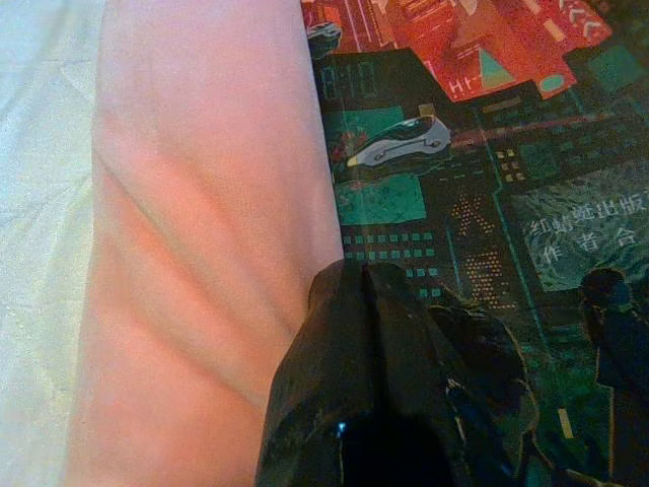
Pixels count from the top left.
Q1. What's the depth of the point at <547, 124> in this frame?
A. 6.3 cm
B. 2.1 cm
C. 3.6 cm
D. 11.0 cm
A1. D

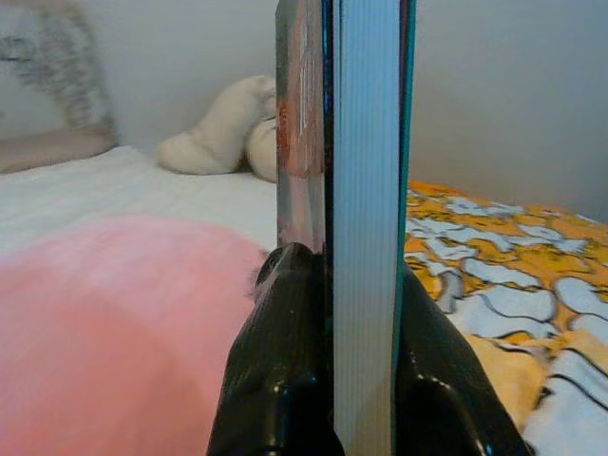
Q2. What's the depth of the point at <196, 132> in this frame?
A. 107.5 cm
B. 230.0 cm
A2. A

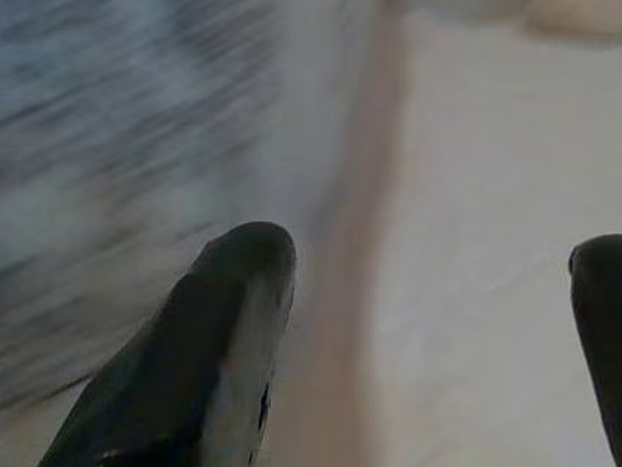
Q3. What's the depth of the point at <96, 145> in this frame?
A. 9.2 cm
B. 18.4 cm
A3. B

